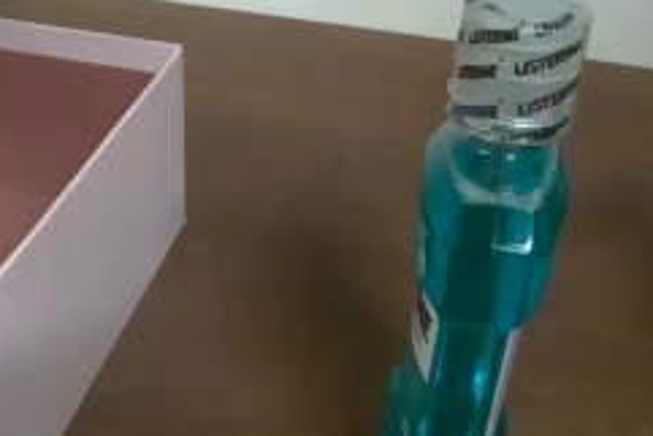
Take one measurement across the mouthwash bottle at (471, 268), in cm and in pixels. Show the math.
Real size ≈ 3.3 cm
Edges: (417, 260), (548, 280)
Apparent size = √((548 − 417)² + (280 − 260)²) = 133 px
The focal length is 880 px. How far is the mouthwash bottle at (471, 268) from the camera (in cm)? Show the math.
Distance from the camera = focal length × real size / apparent size = 880 × 3.3 / 133 = 21.8 cm
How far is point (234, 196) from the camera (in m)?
0.44
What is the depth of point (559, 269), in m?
0.41
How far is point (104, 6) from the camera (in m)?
0.65
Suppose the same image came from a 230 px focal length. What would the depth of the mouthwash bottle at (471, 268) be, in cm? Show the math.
Distance from the camera = focal length × real size / apparent size = 230 × 3.3 / 133 = 5.7 cm
